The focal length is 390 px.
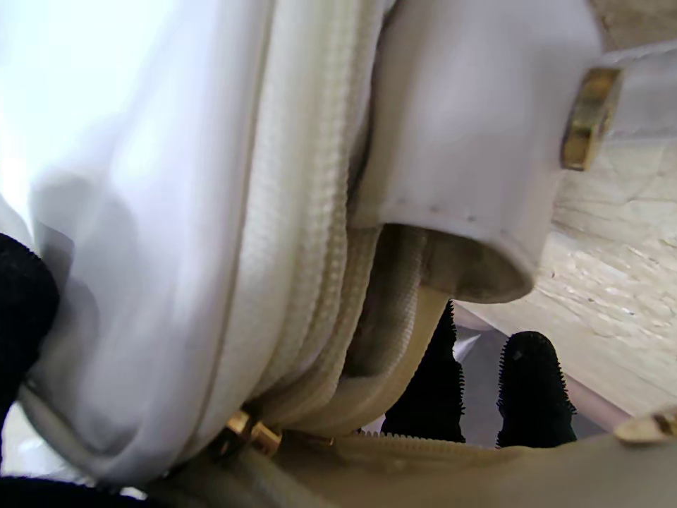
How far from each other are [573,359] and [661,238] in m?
0.275

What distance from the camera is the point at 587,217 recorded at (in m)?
0.163

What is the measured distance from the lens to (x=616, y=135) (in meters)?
0.118

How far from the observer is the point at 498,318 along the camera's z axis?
0.434m

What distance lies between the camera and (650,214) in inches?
5.42

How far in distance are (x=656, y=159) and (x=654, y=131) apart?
1.2 cm

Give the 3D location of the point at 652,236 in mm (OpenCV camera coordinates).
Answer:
(119, -6, 148)

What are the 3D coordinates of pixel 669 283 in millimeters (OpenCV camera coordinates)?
(142, 13, 166)

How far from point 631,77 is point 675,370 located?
8.99 inches

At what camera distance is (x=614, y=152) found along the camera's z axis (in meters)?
0.125

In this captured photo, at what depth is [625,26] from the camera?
0.299 feet

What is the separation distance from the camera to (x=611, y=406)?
1.396 feet

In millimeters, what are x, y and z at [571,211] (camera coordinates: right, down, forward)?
(99, -18, 166)

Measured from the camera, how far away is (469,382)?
0.469 m

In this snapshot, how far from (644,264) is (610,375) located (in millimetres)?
227

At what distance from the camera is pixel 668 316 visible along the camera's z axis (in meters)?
0.190
